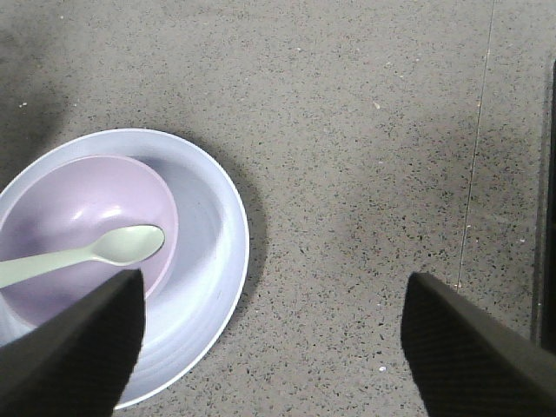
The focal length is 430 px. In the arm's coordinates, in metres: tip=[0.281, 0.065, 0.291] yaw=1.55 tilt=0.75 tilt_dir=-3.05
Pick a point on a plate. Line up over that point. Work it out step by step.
Plate: pixel (189, 312)
Going straight down, the gripper lands at: (301, 339)
Gap right in the image ≈ -0.084 m
Gap up in the image ≈ 0.018 m
Image right, in the arm's axes = (cos(yaw), sin(yaw)) = (cos(1.55), sin(1.55)) = (0.021, 1.000)
Image up, in the arm's axes = (-sin(yaw), cos(yaw)) = (-1.000, 0.021)
Move = gap right × image right + gap up × image up = -0.084 × (0.021, 1.000) + 0.018 × (-1.000, 0.021) = (-0.020, -0.084) m
Target = tip + move = (0.281, 0.065) + (-0.020, -0.084) = (0.261, -0.019) m
Length of the move = √((-0.020)² + (-0.084)²) = 0.086 m
Lined up before the move (within 0.02 m)? 0.086 ≥ 0.02, so no
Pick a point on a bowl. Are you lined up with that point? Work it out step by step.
Bowl: pixel (95, 195)
Going straight down, the gripper lands at: (301, 339)
Gap right in the image ≈ -0.167 m
Gap up in the image ≈ 0.111 m
Image right, in the arm's axes = (cos(yaw), sin(yaw)) = (cos(1.55), sin(1.55)) = (0.021, 1.000)
Image up, in the arm's axes = (-sin(yaw), cos(yaw)) = (-1.000, 0.021)
Move = gap right × image right + gap up × image up = -0.167 × (0.021, 1.000) + 0.111 × (-1.000, 0.021) = (-0.115, -0.165) m
Target = tip + move = (0.281, 0.065) + (-0.115, -0.165) = (0.166, -0.100) m
Length of the move = √((-0.115)² + (-0.165)²) = 0.201 m
Lined up (within 0.02 m)? 0.201 ≥ 0.02, so no
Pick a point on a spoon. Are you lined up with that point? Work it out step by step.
Spoon: pixel (122, 247)
Going straight down, the gripper lands at: (301, 339)
Gap right in the image ≈ -0.137 m
Gap up in the image ≈ 0.066 m
Image right, in the arm's axes = (cos(yaw), sin(yaw)) = (cos(1.55), sin(1.55)) = (0.021, 1.000)
Image up, in the arm's axes = (-sin(yaw), cos(yaw)) = (-1.000, 0.021)
Move = gap right × image right + gap up × image up = -0.137 × (0.021, 1.000) + 0.066 × (-1.000, 0.021) = (-0.069, -0.136) m
Target = tip + move = (0.281, 0.065) + (-0.069, -0.136) = (0.212, -0.071) m
Length of the move = √((-0.069)² + (-0.136)²) = 0.153 m
Lined up (within 0.02 m)? 0.153 ≥ 0.02, so no
